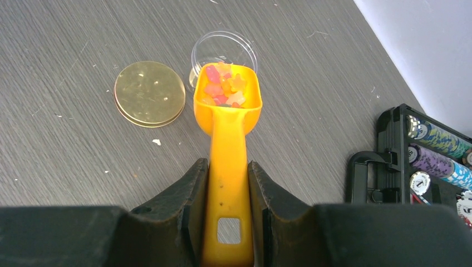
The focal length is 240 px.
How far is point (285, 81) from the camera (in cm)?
38.7
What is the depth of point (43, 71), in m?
0.262
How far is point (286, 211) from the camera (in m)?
0.071
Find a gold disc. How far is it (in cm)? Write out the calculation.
Location: (150, 90)
Opposite edges: (114, 94), (185, 94)
Size in pixels = 185 - 114 = 71 px
True size ≈ 8.1 cm
Depth = focal length · true size / size in pixels = 240 · 8.1 / 71 = 27.4 cm
